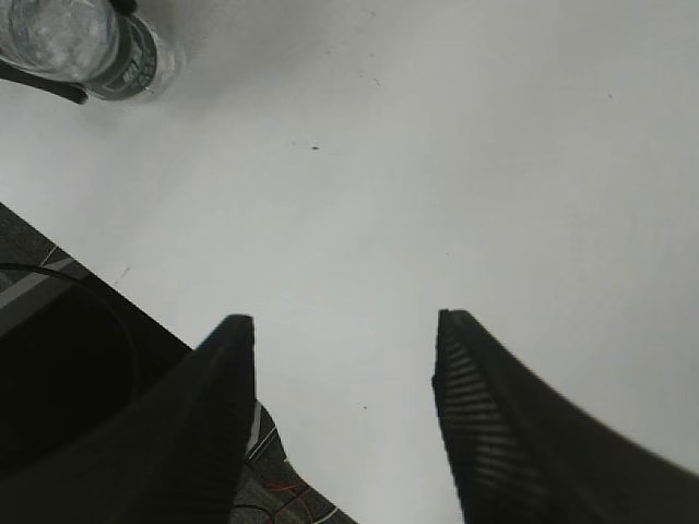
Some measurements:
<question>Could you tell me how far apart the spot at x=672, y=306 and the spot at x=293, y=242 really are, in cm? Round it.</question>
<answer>~25 centimetres</answer>
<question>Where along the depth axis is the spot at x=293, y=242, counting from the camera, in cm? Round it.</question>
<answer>~36 centimetres</answer>
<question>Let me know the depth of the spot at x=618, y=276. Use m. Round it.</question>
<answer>~0.35 metres</answer>
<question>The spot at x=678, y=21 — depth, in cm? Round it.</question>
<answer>~33 centimetres</answer>
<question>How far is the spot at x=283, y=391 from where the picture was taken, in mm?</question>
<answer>~367 millimetres</answer>
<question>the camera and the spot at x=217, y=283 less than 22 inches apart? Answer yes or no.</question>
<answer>yes</answer>
